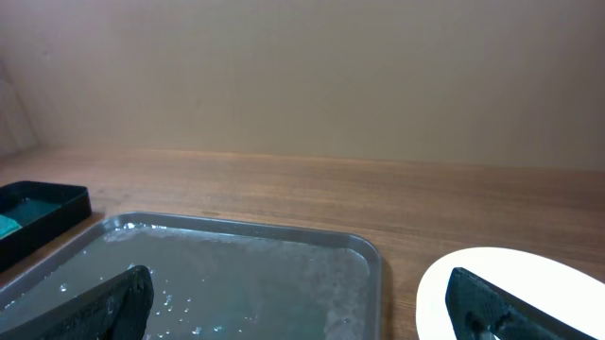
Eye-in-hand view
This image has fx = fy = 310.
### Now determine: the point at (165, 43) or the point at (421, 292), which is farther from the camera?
point at (165, 43)

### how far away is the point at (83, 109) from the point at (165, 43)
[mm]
329

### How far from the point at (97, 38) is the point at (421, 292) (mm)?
800

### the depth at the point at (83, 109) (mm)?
783

